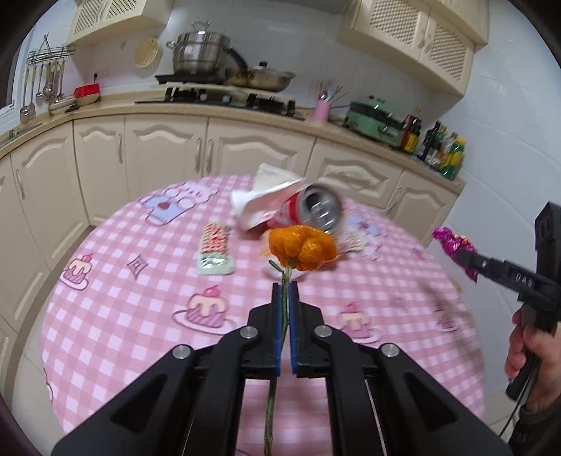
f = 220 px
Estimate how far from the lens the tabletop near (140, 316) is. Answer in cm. 15 centimetres
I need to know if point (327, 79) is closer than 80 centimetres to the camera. nope
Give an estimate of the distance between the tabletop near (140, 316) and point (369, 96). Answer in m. 1.45 metres
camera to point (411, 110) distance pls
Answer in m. 1.08 metres
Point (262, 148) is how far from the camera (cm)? 76 centimetres
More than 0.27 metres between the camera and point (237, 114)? yep
